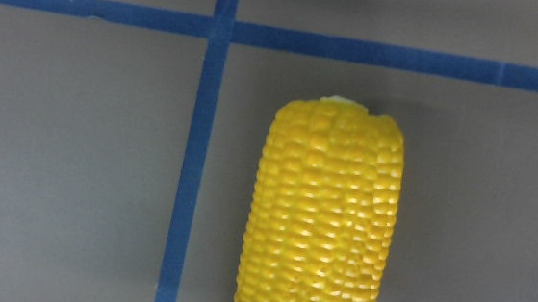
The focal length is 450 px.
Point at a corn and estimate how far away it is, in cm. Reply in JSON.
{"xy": [323, 245], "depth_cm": 14.4}
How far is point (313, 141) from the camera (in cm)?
14.7
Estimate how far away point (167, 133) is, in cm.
19.8
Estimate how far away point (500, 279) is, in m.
0.18
